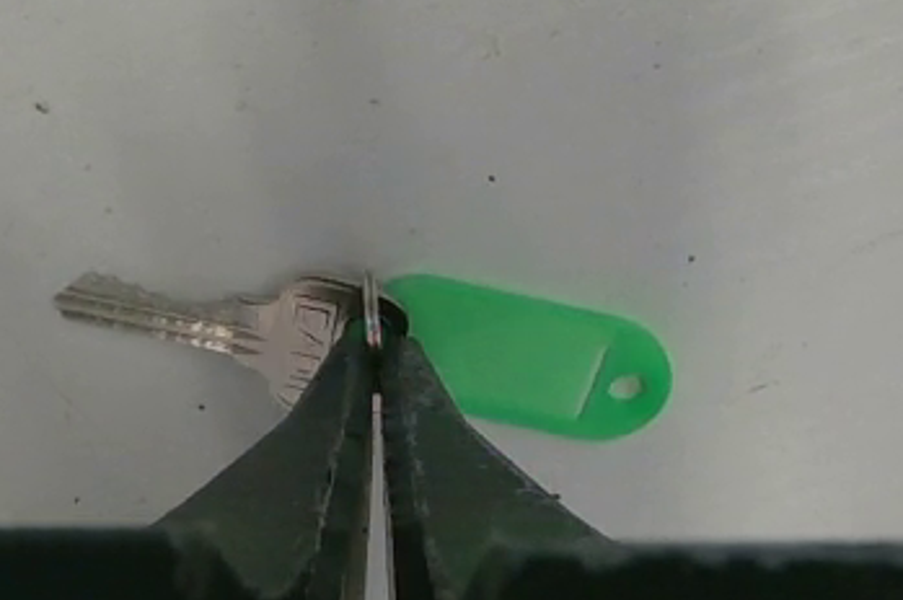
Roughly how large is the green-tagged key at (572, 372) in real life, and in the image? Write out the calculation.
True span ≈ 4.0 cm
Edges: (415, 337), (667, 393)
Apparent span = √((667 − 415)² + (393 − 337)²) = 258 px
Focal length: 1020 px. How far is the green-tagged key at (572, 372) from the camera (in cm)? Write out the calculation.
Distance = focal length × true span ÷ apparent span = 1020 × 4.0 ÷ 258 = 15.8 cm
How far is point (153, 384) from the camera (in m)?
0.158
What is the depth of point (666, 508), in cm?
16.4
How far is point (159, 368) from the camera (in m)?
0.157
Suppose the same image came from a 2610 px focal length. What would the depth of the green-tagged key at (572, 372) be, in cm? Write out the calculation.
Distance = focal length × true span ÷ apparent span = 2610 × 4.0 ÷ 258 = 40.5 cm
